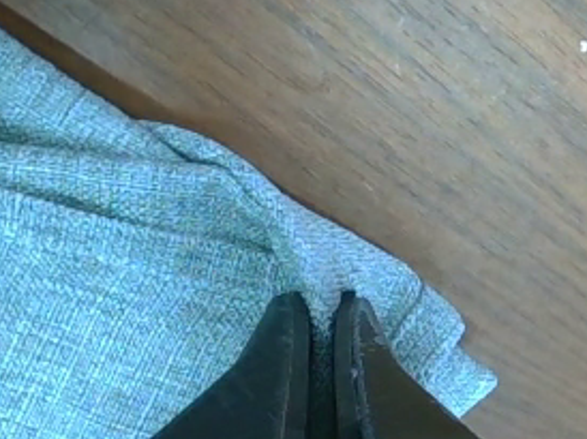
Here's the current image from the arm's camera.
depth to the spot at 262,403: 95 mm.
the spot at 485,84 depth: 160 mm.
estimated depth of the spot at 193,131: 158 mm.
